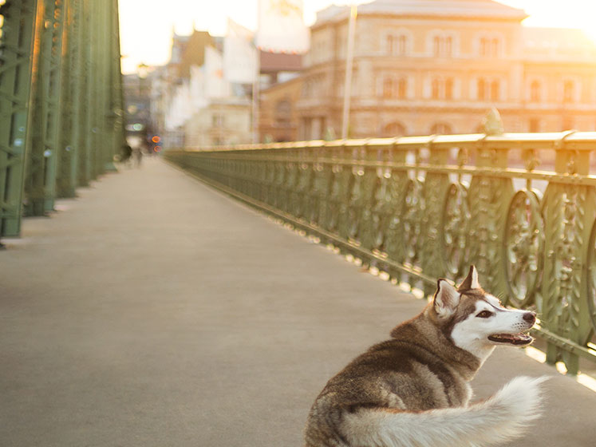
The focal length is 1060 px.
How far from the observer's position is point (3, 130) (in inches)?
539

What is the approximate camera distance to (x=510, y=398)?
319cm

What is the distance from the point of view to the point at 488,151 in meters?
7.37

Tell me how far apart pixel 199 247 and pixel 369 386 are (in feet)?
32.3

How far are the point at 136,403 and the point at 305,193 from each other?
33.9 feet

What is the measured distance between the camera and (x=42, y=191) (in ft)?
60.4

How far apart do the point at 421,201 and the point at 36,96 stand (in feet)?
33.2

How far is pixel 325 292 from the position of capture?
9.23 meters

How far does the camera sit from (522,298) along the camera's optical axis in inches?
257

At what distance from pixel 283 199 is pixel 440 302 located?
13226 millimetres

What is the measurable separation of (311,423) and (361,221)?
768cm

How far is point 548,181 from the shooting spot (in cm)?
604

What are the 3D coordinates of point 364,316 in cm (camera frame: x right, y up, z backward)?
(50, -69, -789)

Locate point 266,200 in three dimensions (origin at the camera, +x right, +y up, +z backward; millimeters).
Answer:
(-570, 425, -19867)

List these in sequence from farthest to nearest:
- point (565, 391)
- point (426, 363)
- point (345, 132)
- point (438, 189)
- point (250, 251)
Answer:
point (345, 132) > point (250, 251) > point (438, 189) > point (565, 391) > point (426, 363)

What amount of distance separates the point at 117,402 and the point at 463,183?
12.2 feet

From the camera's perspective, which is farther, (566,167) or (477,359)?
(566,167)

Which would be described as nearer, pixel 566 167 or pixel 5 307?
pixel 566 167

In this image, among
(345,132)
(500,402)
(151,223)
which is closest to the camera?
(500,402)

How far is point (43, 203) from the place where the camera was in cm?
1847

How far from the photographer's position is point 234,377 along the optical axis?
5736 millimetres

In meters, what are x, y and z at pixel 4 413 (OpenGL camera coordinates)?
(-1.34, -0.87, -4.97)

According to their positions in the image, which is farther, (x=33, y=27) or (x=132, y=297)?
(x=33, y=27)
